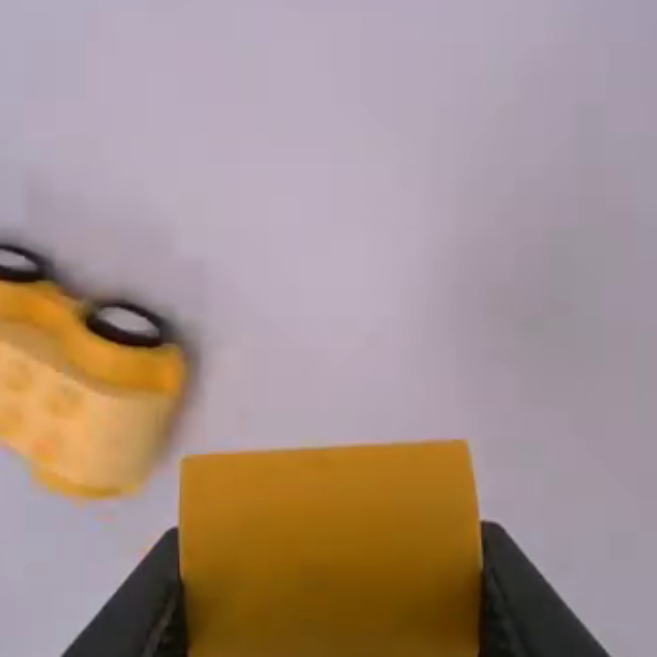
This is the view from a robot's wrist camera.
What's the left-right and up-down distance between where the gripper is pointing and the yellow block located at (331, 566)?

Aligning the claw with the yellow block located at (331, 566) in the tool frame takes 0.0 inches left and 0.6 inches up.

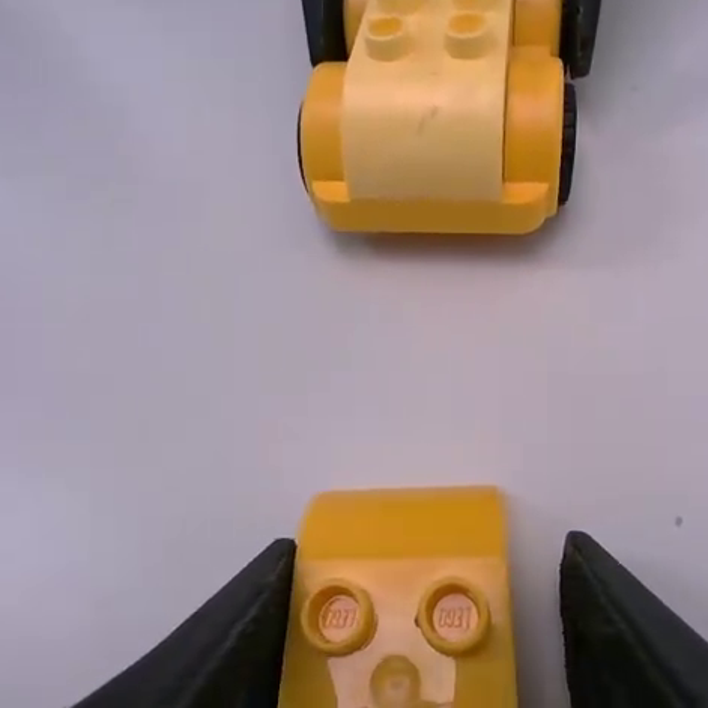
What's the left-right and up-down distance between where the gripper is pointing and the block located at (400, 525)?

Aligning the claw with the block in the tool frame takes 0.2 inches left and 0.4 inches up.

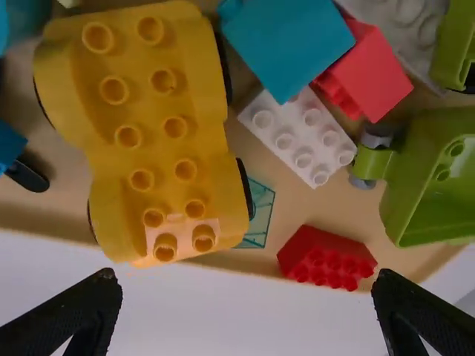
What's the left-right and up-down distance between where the gripper is pointing and the white studded brick located at (296, 140)?

Aligning the claw with the white studded brick located at (296, 140) in the tool frame takes 1.0 inches right and 1.1 inches up.

